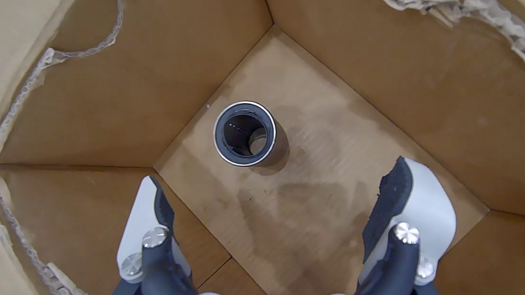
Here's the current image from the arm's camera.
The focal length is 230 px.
Width-wise, the upright black cylinder located at (245, 141) comes in at 5.1 centimeters.
From where the picture was taken, the upright black cylinder located at (245, 141) is about 22.6 centimeters away.
